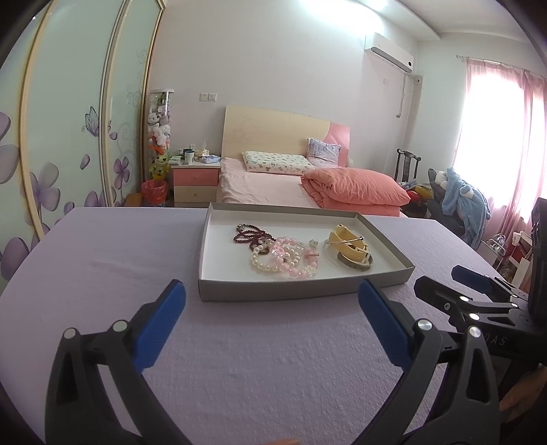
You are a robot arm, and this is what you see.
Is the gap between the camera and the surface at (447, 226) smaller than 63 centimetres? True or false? False
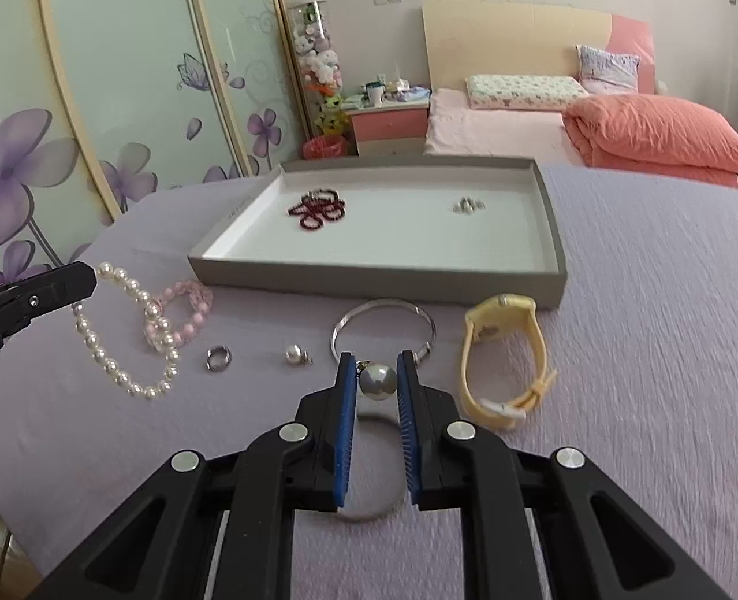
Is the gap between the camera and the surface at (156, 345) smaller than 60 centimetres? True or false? True
